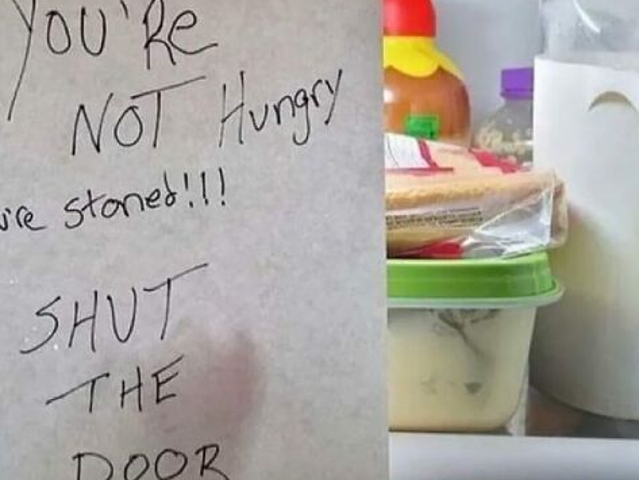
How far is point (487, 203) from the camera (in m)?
0.603
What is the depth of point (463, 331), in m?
0.600
